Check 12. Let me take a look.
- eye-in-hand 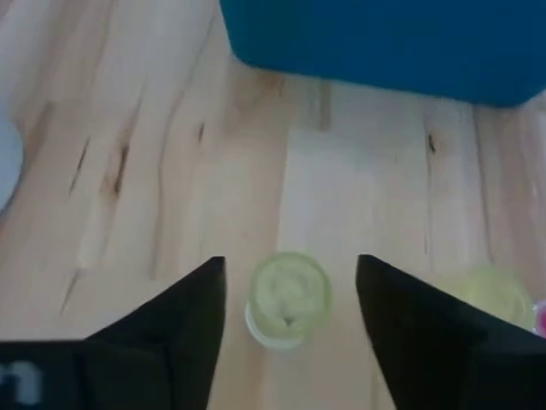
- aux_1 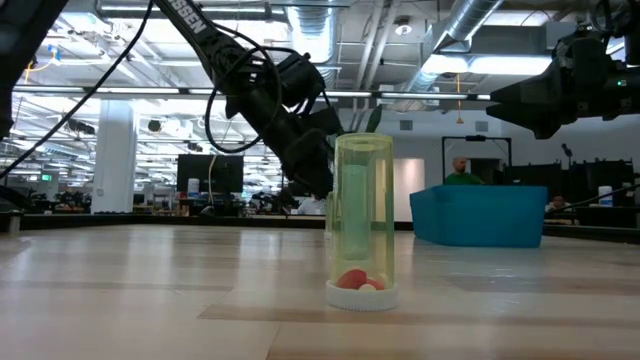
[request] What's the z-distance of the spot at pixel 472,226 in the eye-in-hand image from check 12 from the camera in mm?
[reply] 176
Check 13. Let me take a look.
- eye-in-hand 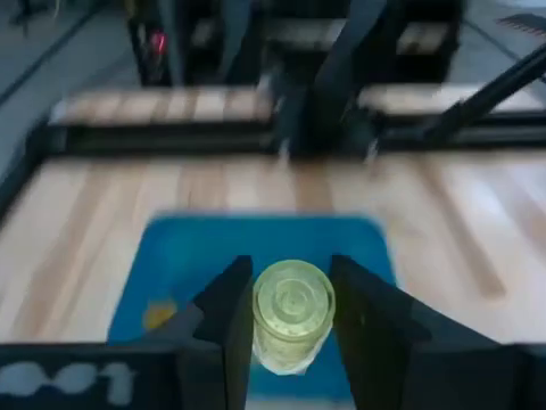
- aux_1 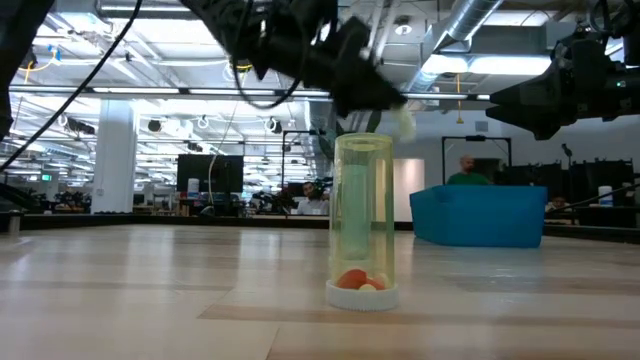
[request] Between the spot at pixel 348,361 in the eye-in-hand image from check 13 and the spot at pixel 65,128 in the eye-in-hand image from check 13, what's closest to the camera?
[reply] spot at pixel 348,361 in the eye-in-hand image from check 13
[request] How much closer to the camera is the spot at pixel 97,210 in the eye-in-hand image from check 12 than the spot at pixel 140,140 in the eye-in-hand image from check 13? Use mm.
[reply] 297
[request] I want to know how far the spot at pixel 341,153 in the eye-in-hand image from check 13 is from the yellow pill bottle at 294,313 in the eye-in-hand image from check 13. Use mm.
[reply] 372
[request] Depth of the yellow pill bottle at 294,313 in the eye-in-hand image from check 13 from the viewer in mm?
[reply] 95
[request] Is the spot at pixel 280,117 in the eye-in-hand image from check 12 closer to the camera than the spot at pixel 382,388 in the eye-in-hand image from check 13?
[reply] nope
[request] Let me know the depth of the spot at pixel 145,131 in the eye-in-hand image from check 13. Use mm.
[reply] 482
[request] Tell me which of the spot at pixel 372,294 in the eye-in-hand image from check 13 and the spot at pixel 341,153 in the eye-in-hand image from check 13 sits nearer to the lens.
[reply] spot at pixel 372,294 in the eye-in-hand image from check 13
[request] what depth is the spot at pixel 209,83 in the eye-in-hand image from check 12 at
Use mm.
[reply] 199
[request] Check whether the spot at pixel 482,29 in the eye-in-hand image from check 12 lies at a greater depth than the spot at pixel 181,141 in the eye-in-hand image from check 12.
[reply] nope
